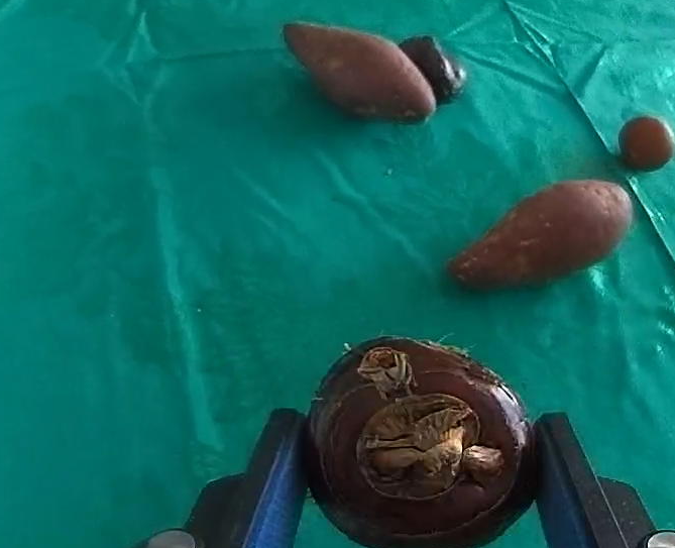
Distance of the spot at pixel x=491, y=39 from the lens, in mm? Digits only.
358
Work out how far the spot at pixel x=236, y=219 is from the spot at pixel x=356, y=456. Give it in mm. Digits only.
175
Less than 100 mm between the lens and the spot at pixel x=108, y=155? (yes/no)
No.
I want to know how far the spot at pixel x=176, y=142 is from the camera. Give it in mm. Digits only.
281
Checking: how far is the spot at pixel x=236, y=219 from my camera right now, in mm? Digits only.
264
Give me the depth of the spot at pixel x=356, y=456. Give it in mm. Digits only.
104
